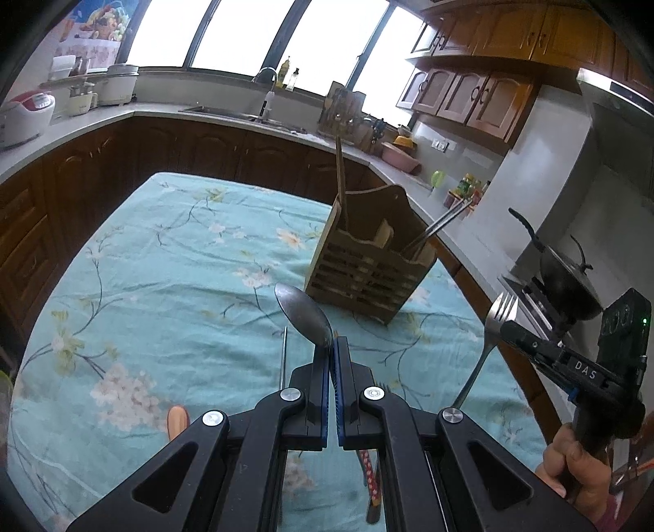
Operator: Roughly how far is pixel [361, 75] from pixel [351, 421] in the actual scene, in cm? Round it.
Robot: Looks like 202 cm.
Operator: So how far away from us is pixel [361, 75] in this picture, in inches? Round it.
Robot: It's roughly 57 in from the lens.
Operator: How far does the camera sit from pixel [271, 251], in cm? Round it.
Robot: 41 cm.
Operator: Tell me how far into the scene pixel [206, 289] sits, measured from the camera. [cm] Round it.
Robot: Maybe 29 cm.
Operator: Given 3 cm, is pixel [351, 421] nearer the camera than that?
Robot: no
